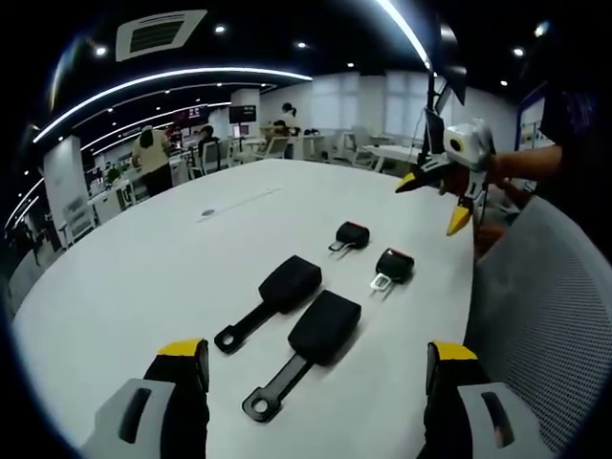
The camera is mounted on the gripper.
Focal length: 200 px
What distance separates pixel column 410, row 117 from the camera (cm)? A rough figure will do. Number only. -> 344
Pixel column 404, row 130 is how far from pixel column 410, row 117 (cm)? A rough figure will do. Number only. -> 36
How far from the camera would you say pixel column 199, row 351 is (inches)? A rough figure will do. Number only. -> 3
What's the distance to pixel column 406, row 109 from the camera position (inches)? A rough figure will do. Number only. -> 134
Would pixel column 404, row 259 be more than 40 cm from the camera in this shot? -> no
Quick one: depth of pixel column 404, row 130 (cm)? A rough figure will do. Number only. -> 363
